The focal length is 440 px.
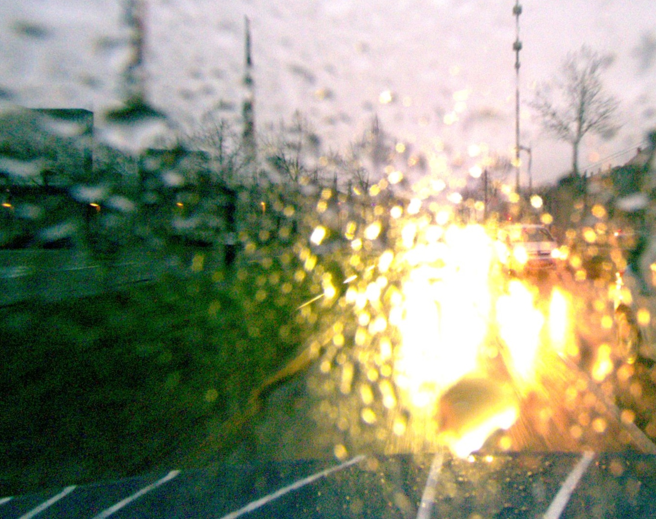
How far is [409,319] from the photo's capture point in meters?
8.18

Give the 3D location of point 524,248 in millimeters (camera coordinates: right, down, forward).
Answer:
(6428, -331, 13380)

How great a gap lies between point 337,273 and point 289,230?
3691 cm

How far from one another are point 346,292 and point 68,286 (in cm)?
839

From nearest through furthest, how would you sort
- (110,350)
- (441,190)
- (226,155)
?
(110,350) < (441,190) < (226,155)

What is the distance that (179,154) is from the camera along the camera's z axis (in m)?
38.6

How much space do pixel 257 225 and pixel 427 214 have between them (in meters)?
38.4

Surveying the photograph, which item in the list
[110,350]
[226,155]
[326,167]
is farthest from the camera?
[226,155]

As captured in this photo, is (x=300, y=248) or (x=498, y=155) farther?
(x=498, y=155)

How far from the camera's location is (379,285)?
12246 mm

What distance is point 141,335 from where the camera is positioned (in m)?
7.23

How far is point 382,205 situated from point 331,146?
7686mm

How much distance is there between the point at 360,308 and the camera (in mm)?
8881

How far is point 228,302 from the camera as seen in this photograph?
10459 mm

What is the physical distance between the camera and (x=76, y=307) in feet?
34.2

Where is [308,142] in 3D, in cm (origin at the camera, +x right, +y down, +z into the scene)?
(-135, -1048, 4094)

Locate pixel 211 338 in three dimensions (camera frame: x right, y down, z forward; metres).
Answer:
(-1.49, 1.07, 6.84)

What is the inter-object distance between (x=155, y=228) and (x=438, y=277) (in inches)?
1795

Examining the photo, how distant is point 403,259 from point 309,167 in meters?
20.1

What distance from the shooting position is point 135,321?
28.5 feet

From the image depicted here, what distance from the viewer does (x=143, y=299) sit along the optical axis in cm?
1111

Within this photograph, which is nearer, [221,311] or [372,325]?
[372,325]

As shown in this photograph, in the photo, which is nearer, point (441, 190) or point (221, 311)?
point (221, 311)
